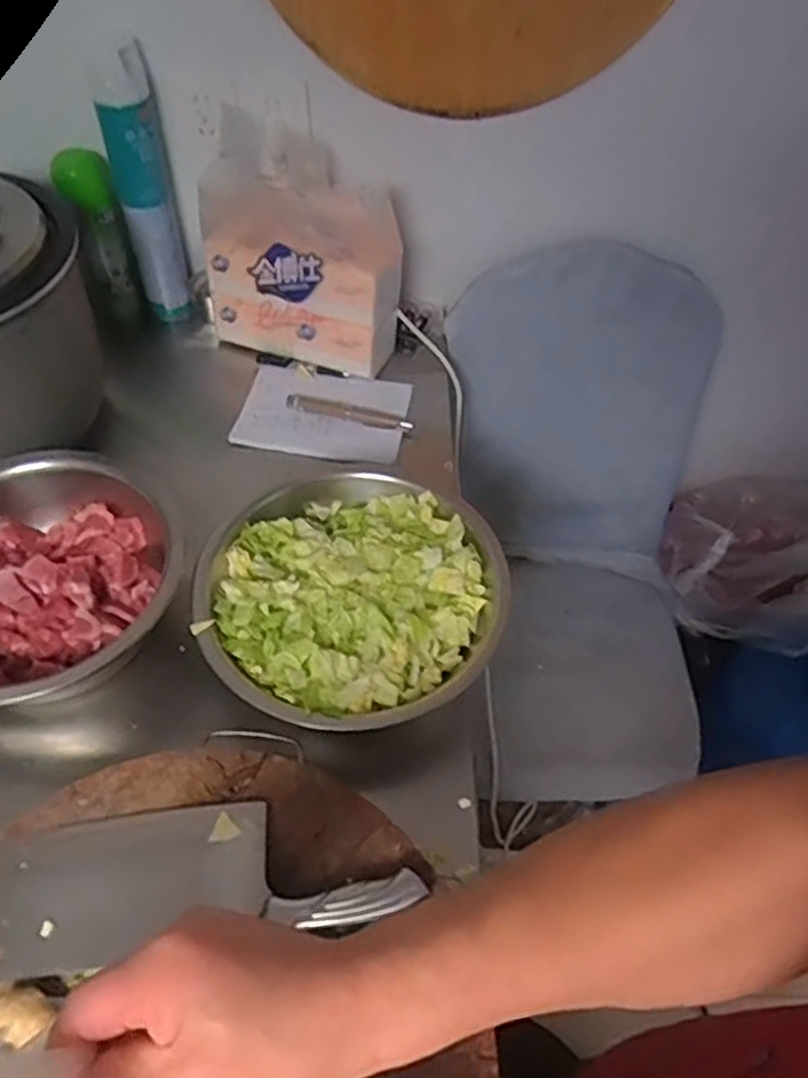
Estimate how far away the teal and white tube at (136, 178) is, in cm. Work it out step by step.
Opposite edges: (111, 39), (180, 322)
True size ~ 37.8 cm
Apparent size = sqrt((180 - 111)**2 + (322 - 39)**2) = 291 px
Focal length ~ 750 px
Distance = focal length * true size / apparent size = 750 * 37.8 / 291 = 97.4 cm
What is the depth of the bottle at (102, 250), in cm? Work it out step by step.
Opposite edges: (69, 148), (130, 332)
True size ~ 26.1 cm
Apparent size = sqrt((130 - 69)**2 + (332 - 148)**2) = 194 px
Distance = focal length * true size / apparent size = 750 * 26.1 / 194 = 100.9 cm
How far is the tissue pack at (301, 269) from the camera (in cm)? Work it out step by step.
Opposite edges: (210, 168), (378, 373)
True size ~ 34.5 cm
Apparent size = sqrt((378 - 210)**2 + (373 - 168)**2) = 265 px
Distance = focal length * true size / apparent size = 750 * 34.5 / 265 = 97.6 cm
